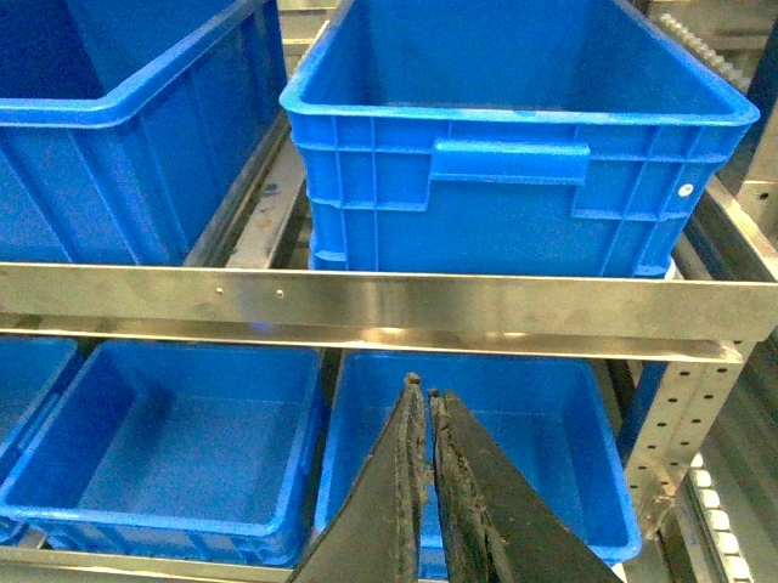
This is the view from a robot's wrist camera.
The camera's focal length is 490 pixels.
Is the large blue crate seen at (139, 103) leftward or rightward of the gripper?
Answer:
Left
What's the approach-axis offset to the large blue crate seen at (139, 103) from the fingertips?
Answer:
32.6 centimetres
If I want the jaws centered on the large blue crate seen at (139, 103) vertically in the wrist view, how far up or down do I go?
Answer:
Up by 1.2 centimetres
